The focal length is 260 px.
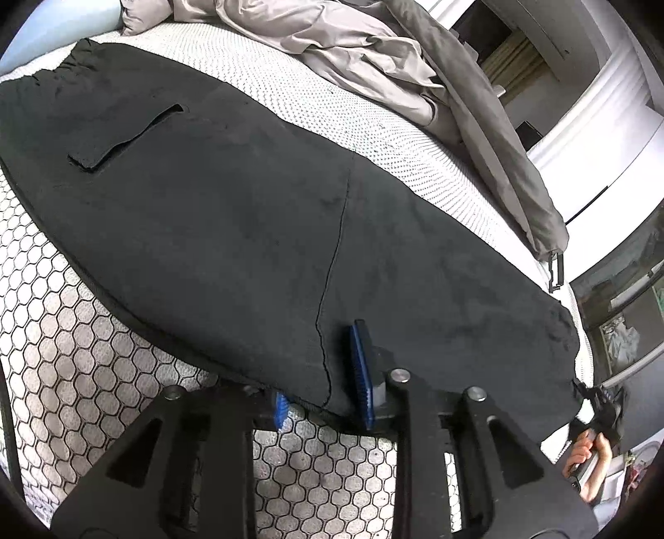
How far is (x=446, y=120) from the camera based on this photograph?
507 millimetres

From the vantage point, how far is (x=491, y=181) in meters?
0.508

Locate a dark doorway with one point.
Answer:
[485, 29]

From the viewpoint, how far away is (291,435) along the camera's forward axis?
10.2 centimetres

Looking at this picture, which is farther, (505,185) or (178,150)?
(505,185)

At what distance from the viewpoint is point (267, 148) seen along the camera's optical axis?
17.9 centimetres

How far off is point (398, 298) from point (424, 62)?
645mm

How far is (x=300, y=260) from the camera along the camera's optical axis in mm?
151

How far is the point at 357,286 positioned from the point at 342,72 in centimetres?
54.5

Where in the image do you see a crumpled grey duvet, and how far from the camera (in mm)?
[373,54], 445 mm

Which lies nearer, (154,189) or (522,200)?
(154,189)

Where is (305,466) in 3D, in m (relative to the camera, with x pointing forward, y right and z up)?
(0.096, -0.010, -0.095)

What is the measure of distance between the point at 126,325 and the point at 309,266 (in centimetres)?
10.7

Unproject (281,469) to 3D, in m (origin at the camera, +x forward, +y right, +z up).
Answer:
(0.090, -0.021, -0.093)

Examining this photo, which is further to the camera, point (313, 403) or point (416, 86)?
point (416, 86)

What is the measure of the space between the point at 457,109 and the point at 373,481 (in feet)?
2.281

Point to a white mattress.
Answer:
(74, 365)

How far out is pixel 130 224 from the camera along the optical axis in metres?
0.097

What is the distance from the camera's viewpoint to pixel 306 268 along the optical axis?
5.94 inches

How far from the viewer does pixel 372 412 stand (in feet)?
0.235
